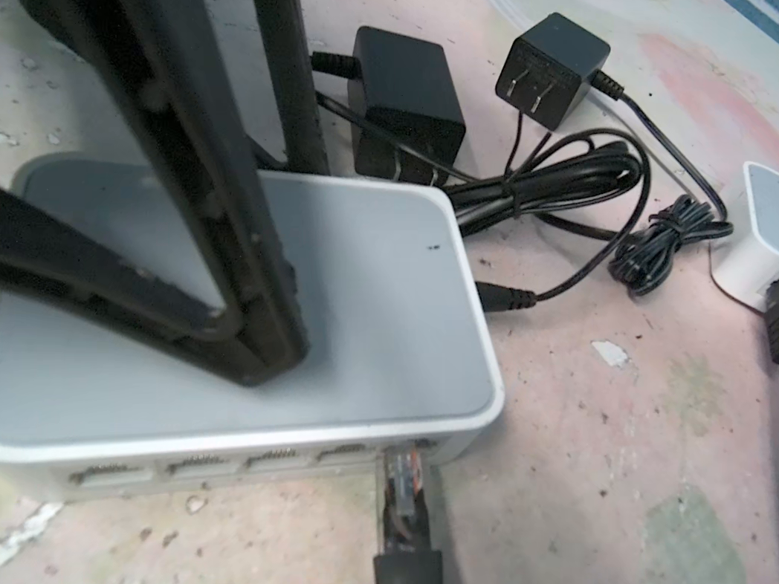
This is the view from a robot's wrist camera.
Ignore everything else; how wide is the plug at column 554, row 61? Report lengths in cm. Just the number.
3.8

